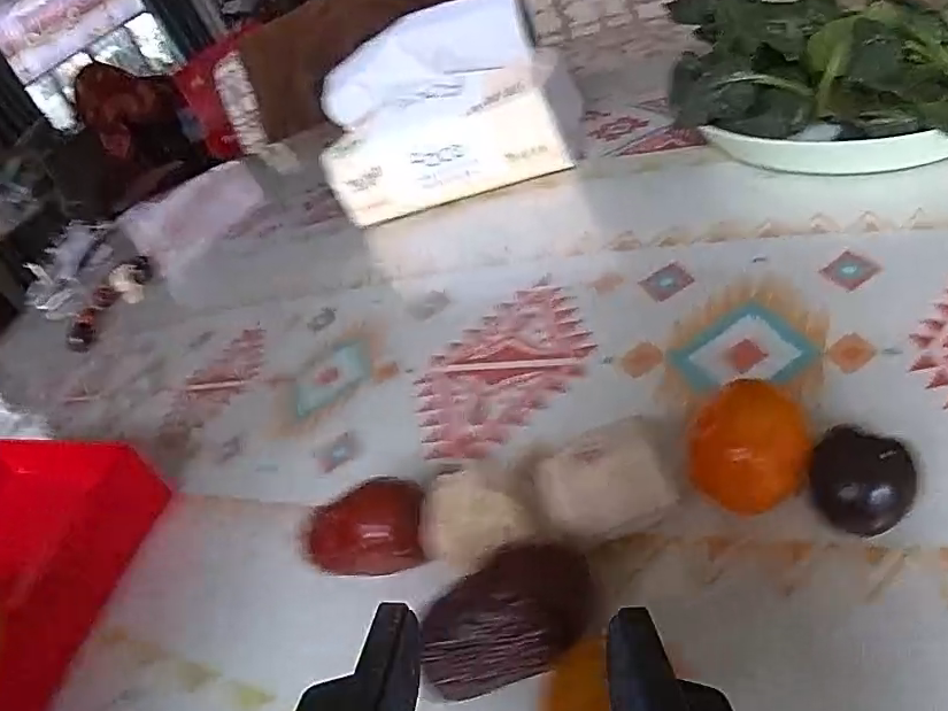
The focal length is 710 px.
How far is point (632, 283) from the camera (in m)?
0.268
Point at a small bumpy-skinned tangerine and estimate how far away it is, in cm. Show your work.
Position in the image: (749, 434)
Endpoints: (749, 379), (749, 514)
Span in pixels = 514 − 379 = 135 px
Physical span ≈ 3.3 cm
Distance from the camera = focal length × physical span ÷ span in pixels = 710 × 3.3 ÷ 135 = 17.4 cm
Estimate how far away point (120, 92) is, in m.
2.885
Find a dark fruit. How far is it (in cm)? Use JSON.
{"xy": [864, 476], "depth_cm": 14.6}
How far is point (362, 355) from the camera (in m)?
0.312
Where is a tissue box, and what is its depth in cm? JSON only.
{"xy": [507, 124], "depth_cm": 34.4}
